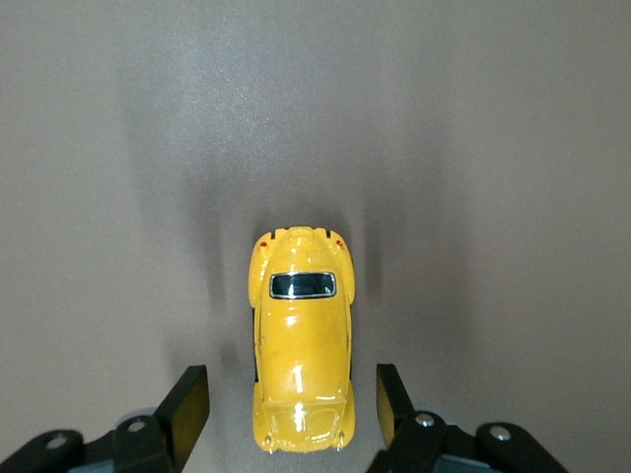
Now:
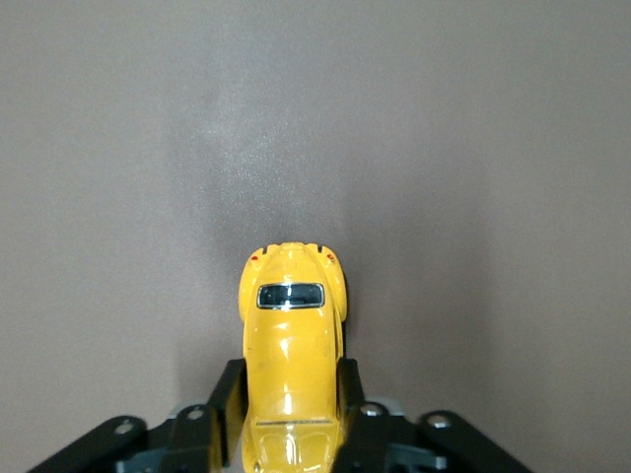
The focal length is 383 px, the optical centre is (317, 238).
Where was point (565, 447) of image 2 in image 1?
[561, 30]
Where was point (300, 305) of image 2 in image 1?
moved
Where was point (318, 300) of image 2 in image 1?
moved
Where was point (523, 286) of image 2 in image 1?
out of view
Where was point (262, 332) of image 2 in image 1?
moved
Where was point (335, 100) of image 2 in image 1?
out of view
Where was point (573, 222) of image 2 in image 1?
out of view
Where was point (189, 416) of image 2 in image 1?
on the gripper
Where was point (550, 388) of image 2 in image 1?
out of view
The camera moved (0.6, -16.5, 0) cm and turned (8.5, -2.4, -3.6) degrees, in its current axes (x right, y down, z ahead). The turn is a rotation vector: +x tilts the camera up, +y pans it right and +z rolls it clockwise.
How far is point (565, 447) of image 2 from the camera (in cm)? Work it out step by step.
Match in image 1: (561, 30)
Lens distortion: small
Without the rotation = (561, 30) rotated by (-8.5, 2.4, 3.6) degrees = (578, 109)
Shift in y = 109 - 447 = -338 px
Pixels from centre = 109 - 238 = -129 px
Depth = (focal length · move down - pixels from centre · move ahead) / shift = (383 · (-16.5) - (-129) · 0) / (-338) = (-6319.5 - 0) / (-338) = -6319.5 / (-338) = 18.7 cm
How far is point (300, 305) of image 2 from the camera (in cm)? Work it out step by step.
Match in image 1: it moved, so can't triangulate
Estimated depth ≈ 14.3 cm
